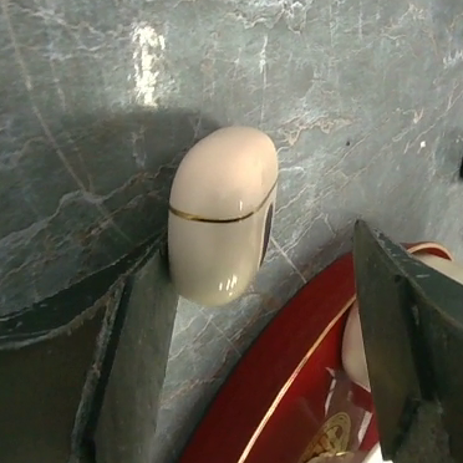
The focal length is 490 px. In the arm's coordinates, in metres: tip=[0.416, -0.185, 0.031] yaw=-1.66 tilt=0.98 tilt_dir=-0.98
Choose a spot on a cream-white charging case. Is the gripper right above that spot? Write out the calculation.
Cream-white charging case: pixel (227, 177)
Spot straight below the gripper: (265, 230)
Offset right in the image ~ -0.021 m
Offset up in the image ~ 0.024 m
Image right, in the arm's axes = (cos(yaw), sin(yaw)) = (cos(-1.66), sin(-1.66)) = (-0.089, -0.996)
Image up, in the arm's axes = (-sin(yaw), cos(yaw)) = (0.996, -0.089)
Move = offset right * image right + offset up * image up = -0.021 * (-0.089, -0.996) + 0.024 * (0.996, -0.089) = (0.026, 0.019) m
Goal = tip + move = (0.416, -0.185) + (0.026, 0.019) = (0.442, -0.166) m
Distance to move = sqrt(0.026**2 + 0.019**2) = 0.032 m
Lined up (within 0.02 m)? 0.032 >= 0.02, so no
